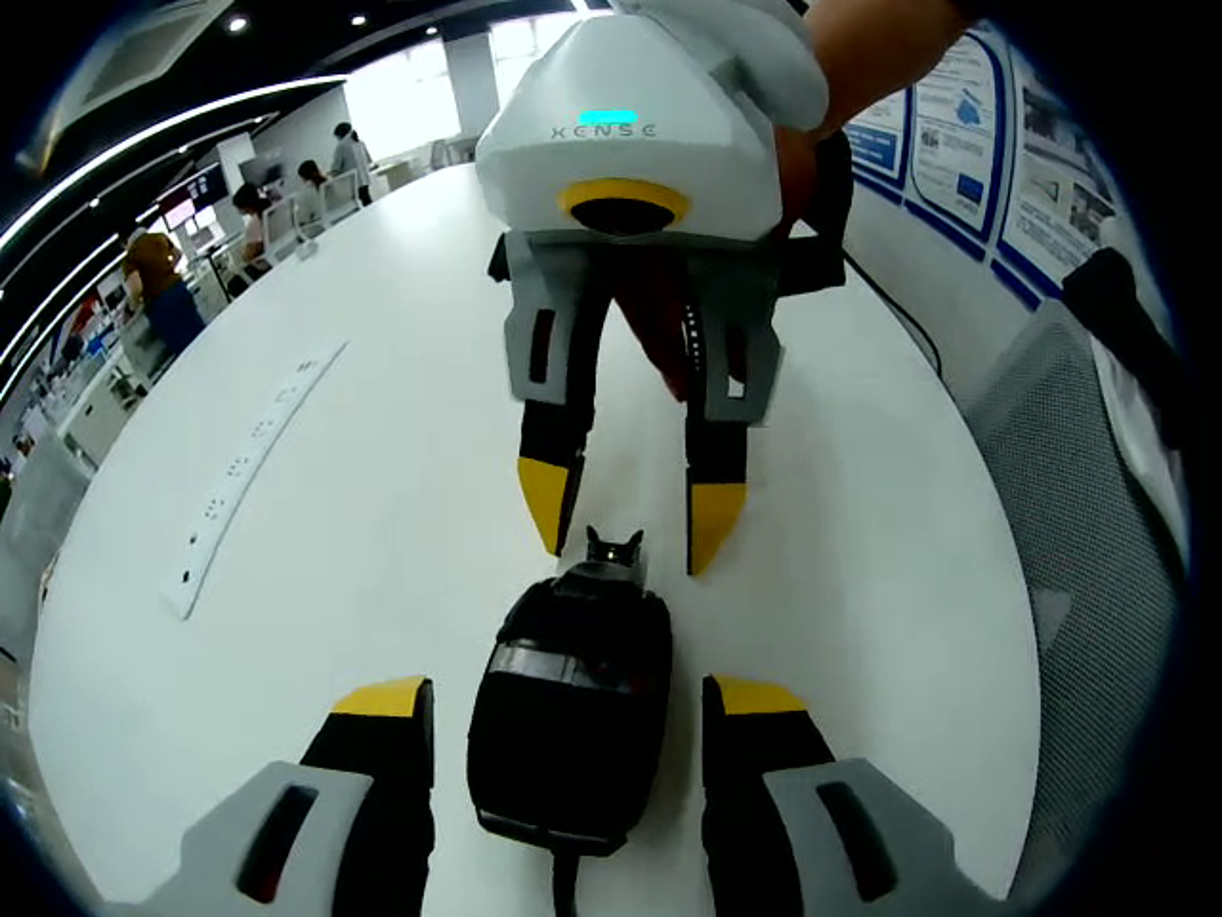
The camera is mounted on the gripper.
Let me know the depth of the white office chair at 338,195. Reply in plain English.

Roughly 232.4 cm.

